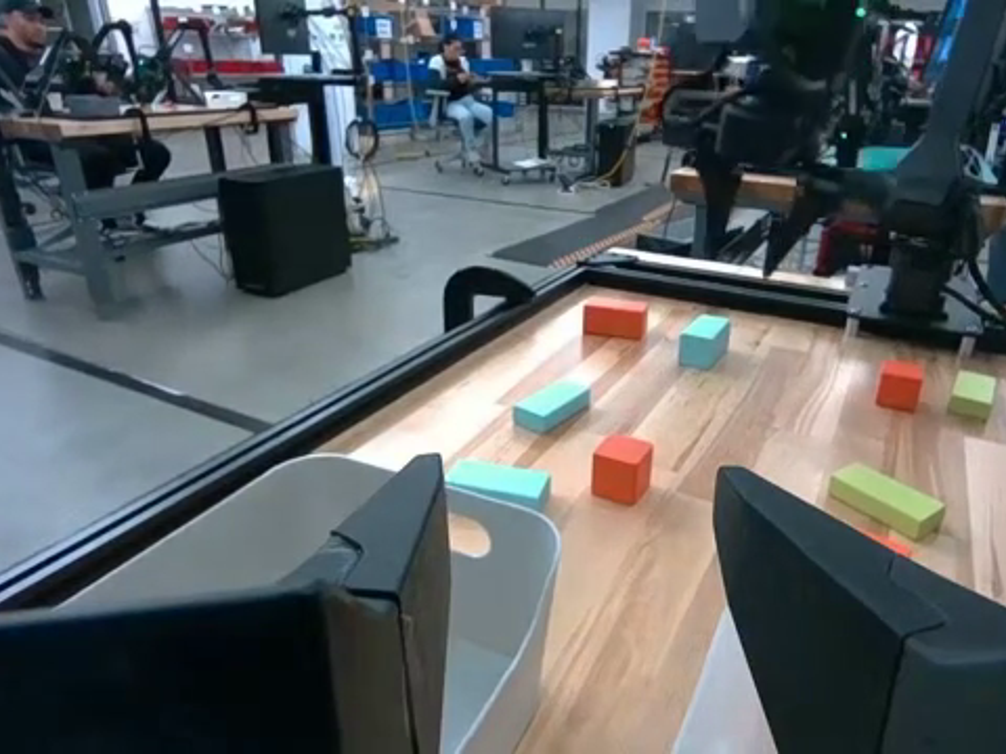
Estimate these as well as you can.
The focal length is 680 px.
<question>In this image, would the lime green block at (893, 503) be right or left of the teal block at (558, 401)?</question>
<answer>Right</answer>
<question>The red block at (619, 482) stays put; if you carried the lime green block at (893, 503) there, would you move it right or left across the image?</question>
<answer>Left</answer>
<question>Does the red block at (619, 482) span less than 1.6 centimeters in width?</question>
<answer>No</answer>
